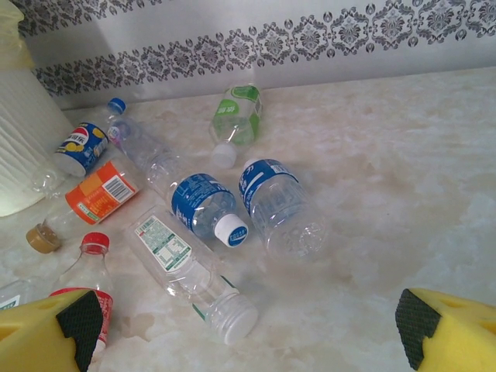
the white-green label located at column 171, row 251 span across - 28 mm.
